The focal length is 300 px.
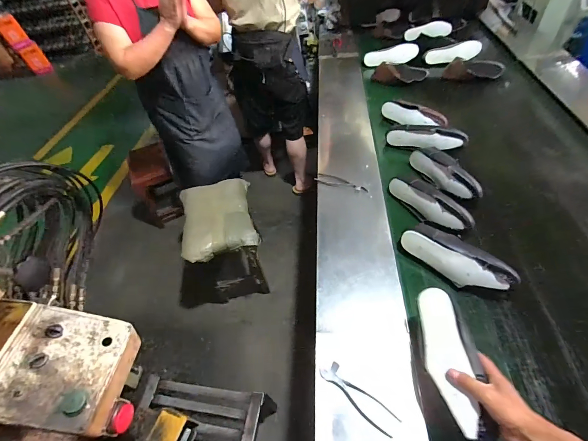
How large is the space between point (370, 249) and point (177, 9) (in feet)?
3.515

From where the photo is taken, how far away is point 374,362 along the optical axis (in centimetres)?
68.0

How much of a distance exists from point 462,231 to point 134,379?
57.06 inches

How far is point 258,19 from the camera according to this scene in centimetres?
129.2

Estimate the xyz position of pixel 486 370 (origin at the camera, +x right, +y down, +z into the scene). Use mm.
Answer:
(343, 268, 538)

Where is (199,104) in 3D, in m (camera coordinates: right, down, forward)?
(-0.448, -0.550, 1.431)

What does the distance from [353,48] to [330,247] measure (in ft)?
6.081

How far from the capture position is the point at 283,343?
1.449 m

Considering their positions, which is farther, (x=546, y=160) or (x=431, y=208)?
(x=546, y=160)

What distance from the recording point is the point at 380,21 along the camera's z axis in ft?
6.617

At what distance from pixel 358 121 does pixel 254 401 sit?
1.398m

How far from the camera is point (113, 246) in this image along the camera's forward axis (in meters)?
1.962

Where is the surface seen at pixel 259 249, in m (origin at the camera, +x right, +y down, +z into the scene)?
(-0.221, 0.187, 1.940)

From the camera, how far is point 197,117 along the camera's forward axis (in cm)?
145.4

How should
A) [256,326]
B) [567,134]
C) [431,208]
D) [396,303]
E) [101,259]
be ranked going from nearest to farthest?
[396,303] < [431,208] < [567,134] < [256,326] < [101,259]

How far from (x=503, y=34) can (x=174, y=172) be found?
219.4cm

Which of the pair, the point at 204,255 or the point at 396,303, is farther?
the point at 204,255

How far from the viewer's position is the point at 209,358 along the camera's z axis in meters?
1.476

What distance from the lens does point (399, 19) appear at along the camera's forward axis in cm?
197.8

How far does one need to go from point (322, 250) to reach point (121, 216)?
1.651m

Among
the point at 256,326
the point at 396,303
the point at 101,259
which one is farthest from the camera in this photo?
the point at 101,259

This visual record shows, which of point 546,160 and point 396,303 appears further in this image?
point 546,160

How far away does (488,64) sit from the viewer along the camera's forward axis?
1.530 m
